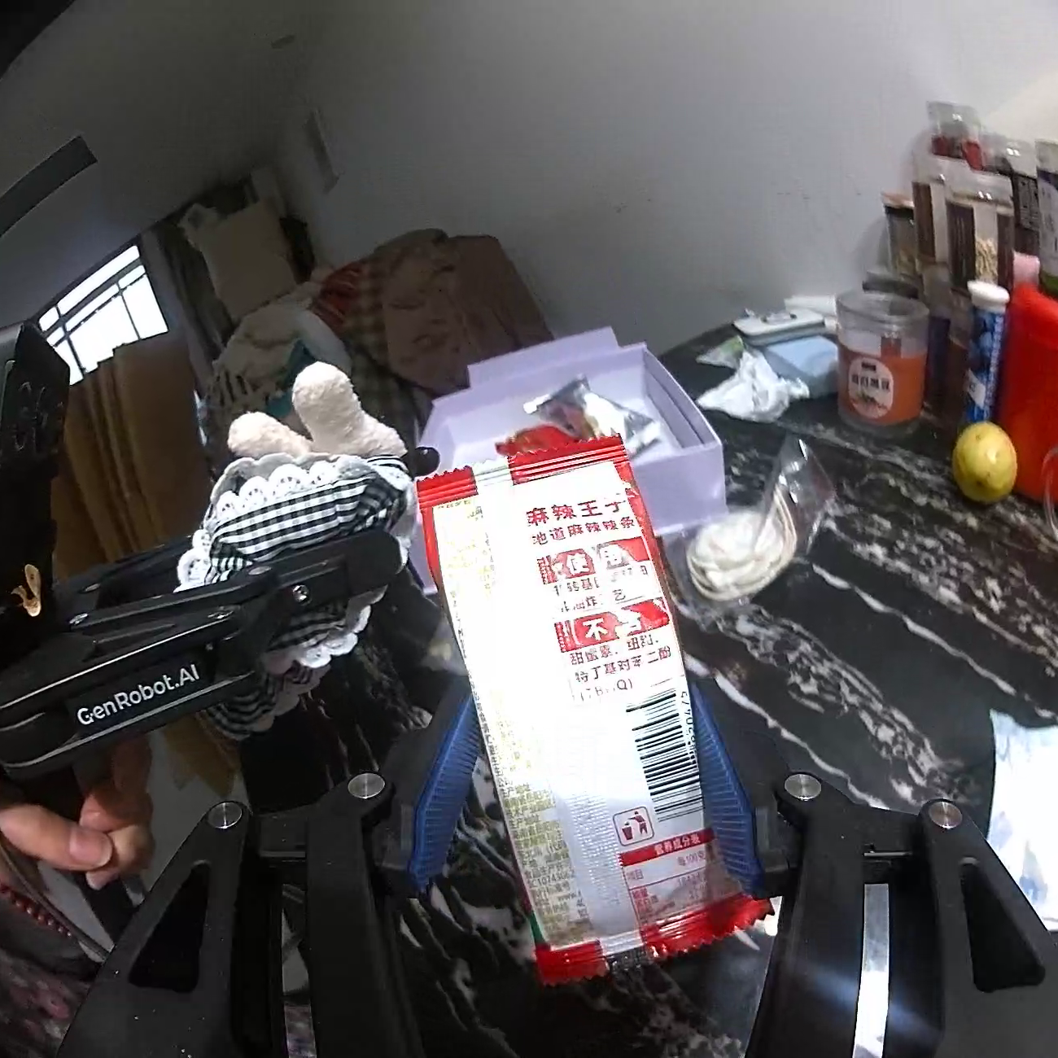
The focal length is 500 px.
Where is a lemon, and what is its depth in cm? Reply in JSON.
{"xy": [985, 453], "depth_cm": 25.5}
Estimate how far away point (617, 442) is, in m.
0.135
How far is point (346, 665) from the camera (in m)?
0.309
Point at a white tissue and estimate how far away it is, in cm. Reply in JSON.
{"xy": [755, 395], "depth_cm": 44.6}
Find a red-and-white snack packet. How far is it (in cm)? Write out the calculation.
Location: (543, 553)
Endpoints: (483, 734), (685, 679)
Apparent span = sqrt((685 - 483)**2 + (734 - 679)**2) = 209 px
Real span ~ 4.8 cm
Distance from the camera = focal length * real span / apparent span = 500 * 4.8 / 209 = 11.5 cm
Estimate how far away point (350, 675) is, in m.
0.300
